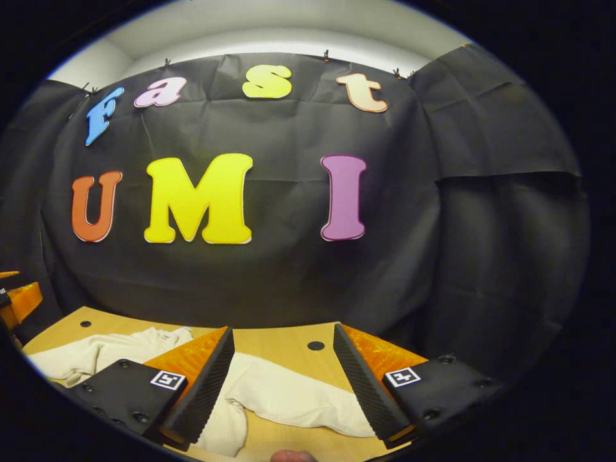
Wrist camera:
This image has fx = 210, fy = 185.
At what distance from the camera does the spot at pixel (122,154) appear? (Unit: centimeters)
approximately 46.0 centimeters
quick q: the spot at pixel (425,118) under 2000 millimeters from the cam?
yes
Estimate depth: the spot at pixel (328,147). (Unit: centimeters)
approximately 63.4 centimeters
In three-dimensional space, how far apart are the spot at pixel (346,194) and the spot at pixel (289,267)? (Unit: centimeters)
approximately 31.4 centimeters
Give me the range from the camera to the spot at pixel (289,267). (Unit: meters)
approximately 0.613 meters
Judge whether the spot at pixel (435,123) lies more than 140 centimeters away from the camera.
no
